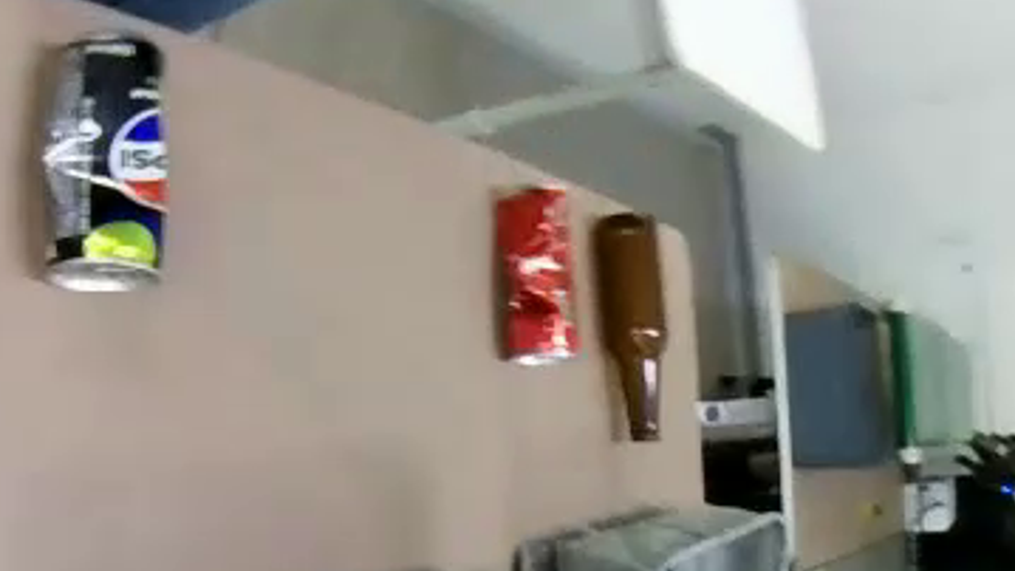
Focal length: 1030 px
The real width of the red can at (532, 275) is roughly 55 millimeters.
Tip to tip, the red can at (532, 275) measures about 125 millimeters.
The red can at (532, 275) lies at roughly 718 millimeters from the camera.
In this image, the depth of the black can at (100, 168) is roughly 433 millimeters.
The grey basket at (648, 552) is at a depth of 714 millimeters.
